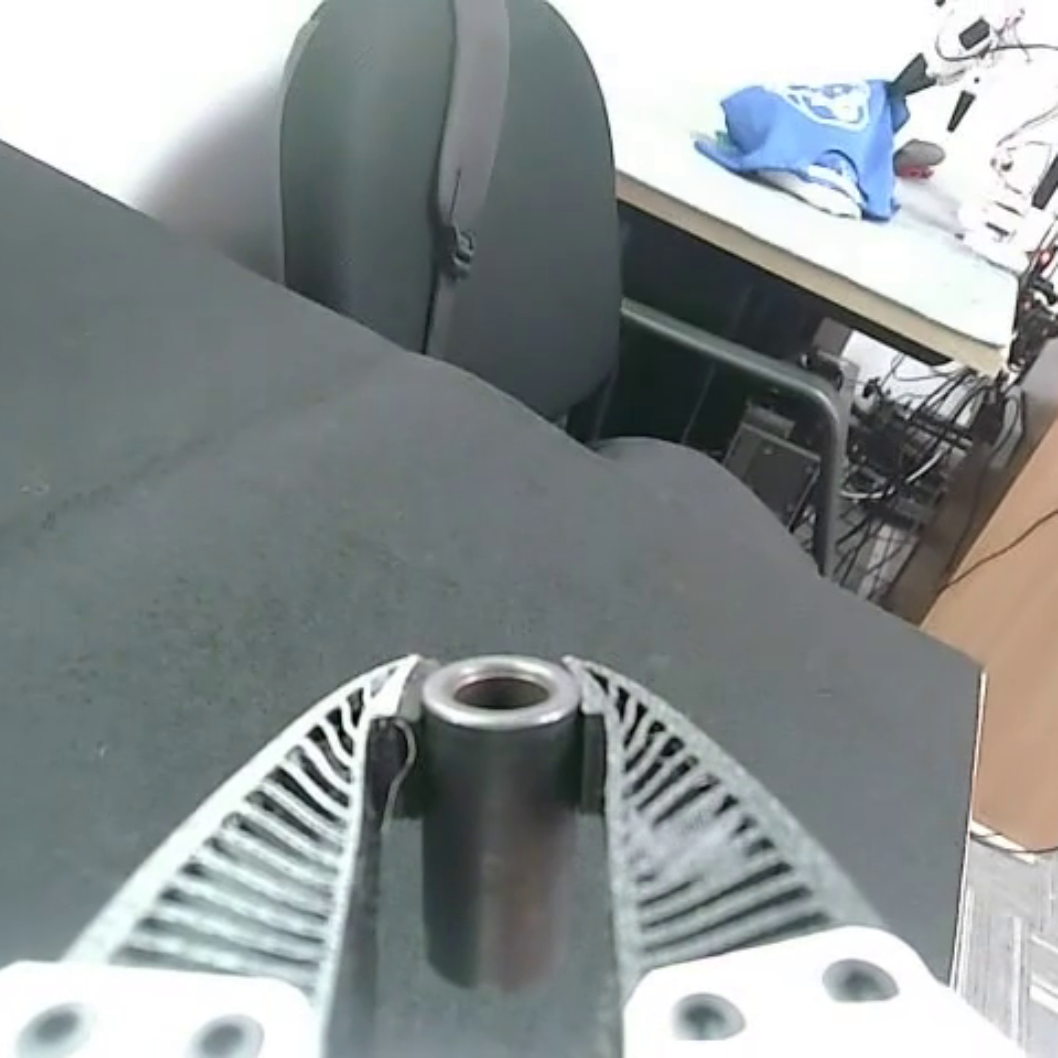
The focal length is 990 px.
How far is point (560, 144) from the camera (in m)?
0.84
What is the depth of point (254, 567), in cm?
36.1
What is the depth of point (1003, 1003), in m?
1.26
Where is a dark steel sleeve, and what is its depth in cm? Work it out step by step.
Position in the image: (499, 818)
Edge pixels: (497, 655), (497, 990)
Apparent size = 990 − 655 = 335 px
True size ≈ 4.3 cm
Distance from the camera = focal length × true size / apparent size = 990 × 4.3 / 335 = 12.7 cm
